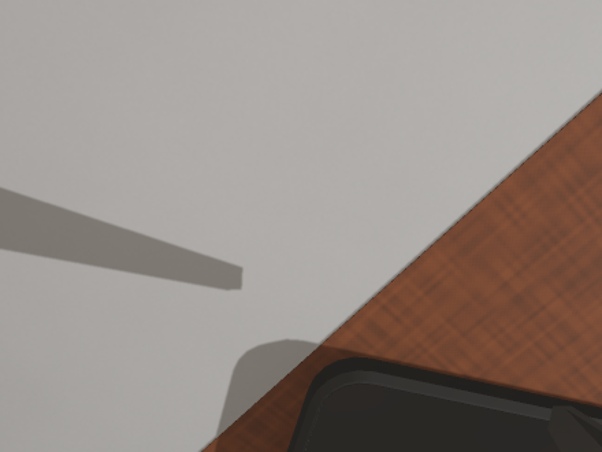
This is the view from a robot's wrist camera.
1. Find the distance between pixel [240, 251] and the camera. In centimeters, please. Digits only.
10.5
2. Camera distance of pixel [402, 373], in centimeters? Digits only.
11.0
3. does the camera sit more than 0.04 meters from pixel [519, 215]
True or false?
True
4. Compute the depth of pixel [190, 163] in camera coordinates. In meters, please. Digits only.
0.099
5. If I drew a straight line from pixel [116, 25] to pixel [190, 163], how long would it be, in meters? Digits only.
0.025
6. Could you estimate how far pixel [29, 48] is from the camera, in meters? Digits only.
0.092
